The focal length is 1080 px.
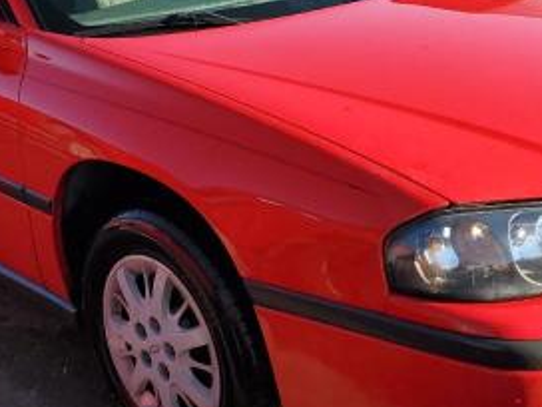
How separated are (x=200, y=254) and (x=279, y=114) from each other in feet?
1.28

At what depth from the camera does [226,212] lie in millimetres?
2399

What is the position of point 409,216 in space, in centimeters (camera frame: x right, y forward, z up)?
(27, 211, -2)

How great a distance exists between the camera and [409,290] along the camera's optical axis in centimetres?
214

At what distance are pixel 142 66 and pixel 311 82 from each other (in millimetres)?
442

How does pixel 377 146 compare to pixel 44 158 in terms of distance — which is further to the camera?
pixel 44 158

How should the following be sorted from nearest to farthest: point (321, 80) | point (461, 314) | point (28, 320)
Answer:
point (461, 314) < point (321, 80) < point (28, 320)

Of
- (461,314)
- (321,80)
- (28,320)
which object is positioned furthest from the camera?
(28,320)

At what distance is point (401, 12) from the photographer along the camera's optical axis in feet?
10.2

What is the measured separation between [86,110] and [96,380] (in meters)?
0.98

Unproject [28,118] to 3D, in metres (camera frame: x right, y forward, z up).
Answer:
(-0.66, 2.93, 0.23)

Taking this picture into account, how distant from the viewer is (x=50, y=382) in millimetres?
3336

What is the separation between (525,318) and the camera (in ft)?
6.82

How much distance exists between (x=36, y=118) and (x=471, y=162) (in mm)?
1256

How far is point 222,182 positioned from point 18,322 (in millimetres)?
1609

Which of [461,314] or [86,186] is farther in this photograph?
[86,186]

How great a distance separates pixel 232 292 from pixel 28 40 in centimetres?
99

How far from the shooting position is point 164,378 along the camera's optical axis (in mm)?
2809

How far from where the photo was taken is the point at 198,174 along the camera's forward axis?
2.45m

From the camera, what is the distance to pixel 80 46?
2.85 meters

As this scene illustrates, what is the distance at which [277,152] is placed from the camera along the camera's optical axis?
90.9 inches

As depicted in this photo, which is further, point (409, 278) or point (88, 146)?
point (88, 146)

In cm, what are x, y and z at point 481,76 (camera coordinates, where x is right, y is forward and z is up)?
(50, 260, 30)
